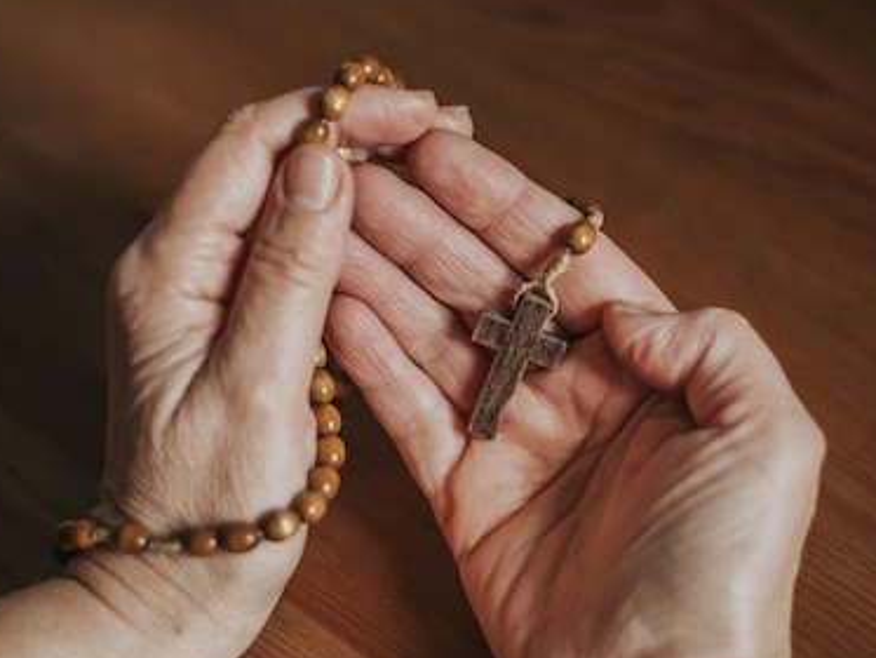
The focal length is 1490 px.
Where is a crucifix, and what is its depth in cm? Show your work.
Location: (513, 356)
Edges: (475, 435), (541, 294)
Apparent span = √((541 − 475)² + (435 − 294)²) = 156 px
Real span ≈ 3.5 cm
Distance = focal length × real span / apparent span = 1490 × 3.5 / 156 = 33.4 cm
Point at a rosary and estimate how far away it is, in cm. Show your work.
Location: (322, 478)
Edges: (59, 558), (600, 210)
Apparent span = √((600 − 59)² + (558 − 210)²) = 643 px
Real span ≈ 14.4 cm
Distance = focal length × real span / apparent span = 1490 × 14.4 / 643 = 33.4 cm
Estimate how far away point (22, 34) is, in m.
0.46
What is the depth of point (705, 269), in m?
0.41
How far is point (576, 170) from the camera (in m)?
0.43
